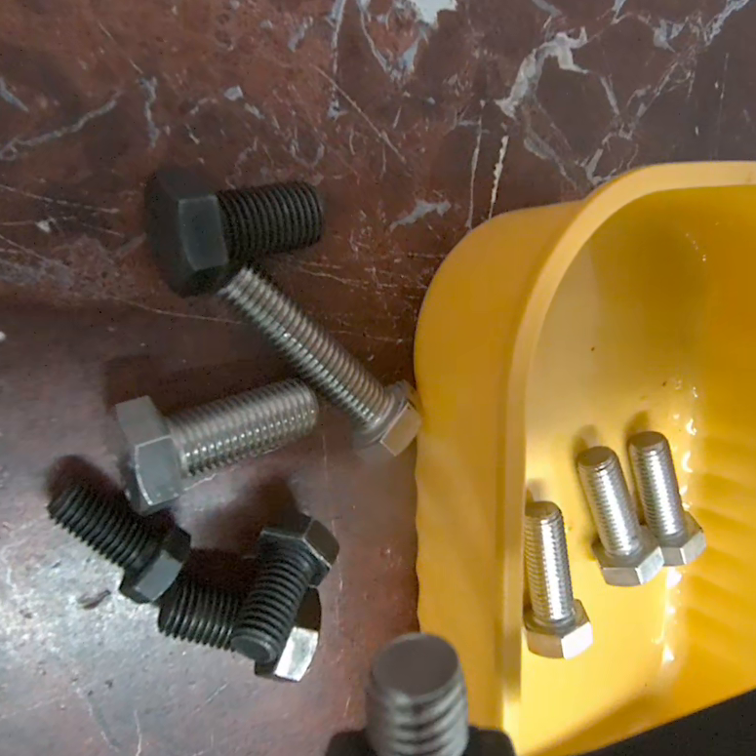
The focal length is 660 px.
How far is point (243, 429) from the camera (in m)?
0.166
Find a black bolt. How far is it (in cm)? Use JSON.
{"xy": [214, 229], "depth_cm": 14.5}
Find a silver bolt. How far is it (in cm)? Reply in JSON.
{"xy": [416, 680], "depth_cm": 8.4}
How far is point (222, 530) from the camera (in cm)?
18.5
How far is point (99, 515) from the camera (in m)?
0.155
